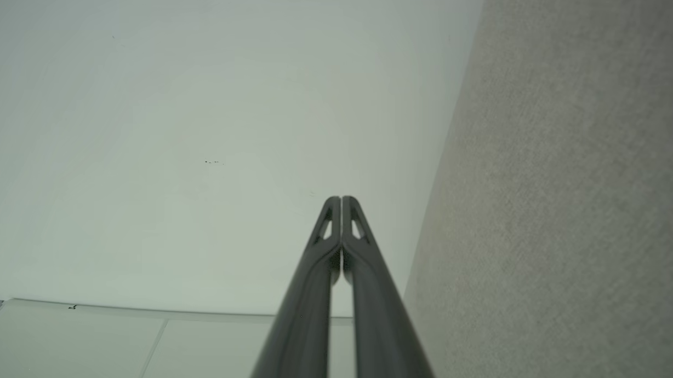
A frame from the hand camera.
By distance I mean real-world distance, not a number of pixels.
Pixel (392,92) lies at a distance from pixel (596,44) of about 43.0cm.
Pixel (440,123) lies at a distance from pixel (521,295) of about 45.4cm.
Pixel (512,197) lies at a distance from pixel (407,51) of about 40.0cm.
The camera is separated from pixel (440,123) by 58.1cm.
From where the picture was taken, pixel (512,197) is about 21.2cm away.
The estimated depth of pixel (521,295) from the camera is 19.7cm.
